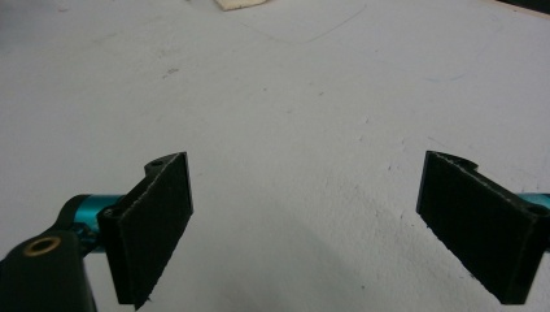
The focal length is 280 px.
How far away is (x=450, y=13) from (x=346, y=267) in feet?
1.065

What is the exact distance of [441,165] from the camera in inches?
3.42

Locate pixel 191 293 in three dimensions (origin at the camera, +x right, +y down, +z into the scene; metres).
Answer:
(-0.038, 0.062, 0.127)

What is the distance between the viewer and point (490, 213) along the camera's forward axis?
2.74 inches

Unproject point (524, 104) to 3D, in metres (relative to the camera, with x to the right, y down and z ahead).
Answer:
(0.192, -0.039, 0.215)

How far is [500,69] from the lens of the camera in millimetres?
246

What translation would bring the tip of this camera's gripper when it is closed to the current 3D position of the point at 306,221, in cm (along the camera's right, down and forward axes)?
(0.8, 2.9, 3.8)

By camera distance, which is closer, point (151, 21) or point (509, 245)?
point (509, 245)

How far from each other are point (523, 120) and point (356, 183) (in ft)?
0.474

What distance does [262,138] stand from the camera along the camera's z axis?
7.45 inches

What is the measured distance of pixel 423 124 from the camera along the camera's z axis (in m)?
0.200

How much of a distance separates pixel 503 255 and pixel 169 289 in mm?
125

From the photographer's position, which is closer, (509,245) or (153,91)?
(509,245)

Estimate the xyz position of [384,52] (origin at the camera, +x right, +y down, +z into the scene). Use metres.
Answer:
(0.102, -0.096, 0.261)

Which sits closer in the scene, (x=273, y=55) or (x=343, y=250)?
(x=343, y=250)

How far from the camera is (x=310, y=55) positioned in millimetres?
257

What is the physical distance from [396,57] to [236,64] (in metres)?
0.145

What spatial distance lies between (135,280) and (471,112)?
9.34 inches

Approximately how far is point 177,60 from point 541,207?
10.05 inches

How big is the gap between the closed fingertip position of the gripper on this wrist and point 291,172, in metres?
0.059

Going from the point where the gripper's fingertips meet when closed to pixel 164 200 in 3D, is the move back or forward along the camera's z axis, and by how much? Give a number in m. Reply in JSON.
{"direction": "back", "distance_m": 0.031}

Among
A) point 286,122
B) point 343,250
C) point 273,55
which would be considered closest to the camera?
point 343,250

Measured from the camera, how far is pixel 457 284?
0.130 metres

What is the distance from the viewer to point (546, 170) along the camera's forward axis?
0.571ft

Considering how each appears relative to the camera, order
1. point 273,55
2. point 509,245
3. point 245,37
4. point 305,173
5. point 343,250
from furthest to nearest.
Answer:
point 245,37
point 273,55
point 305,173
point 343,250
point 509,245

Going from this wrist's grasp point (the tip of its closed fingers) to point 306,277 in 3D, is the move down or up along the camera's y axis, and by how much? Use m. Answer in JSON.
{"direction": "down", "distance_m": 0.051}

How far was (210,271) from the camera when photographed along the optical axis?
0.133 metres
